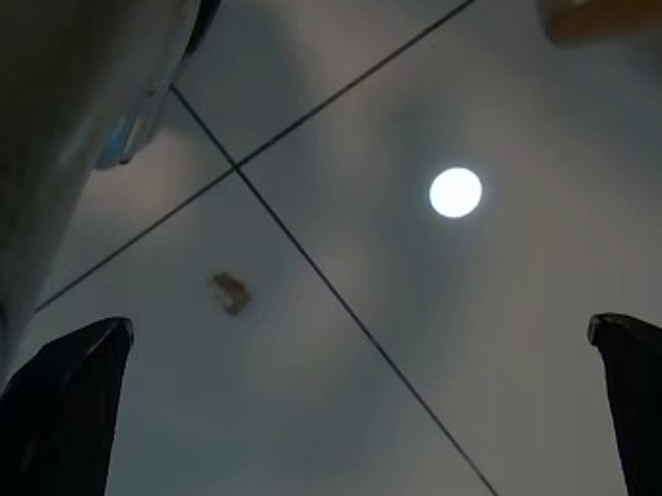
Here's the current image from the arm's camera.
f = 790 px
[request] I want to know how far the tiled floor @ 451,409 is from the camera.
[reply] 73.3 cm, roughly.
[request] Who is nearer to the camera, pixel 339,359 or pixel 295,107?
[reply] Going with pixel 295,107.
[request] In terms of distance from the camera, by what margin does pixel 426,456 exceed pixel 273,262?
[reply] It's 10.2 cm deeper.
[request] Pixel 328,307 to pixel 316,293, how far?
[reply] ~1.7 cm
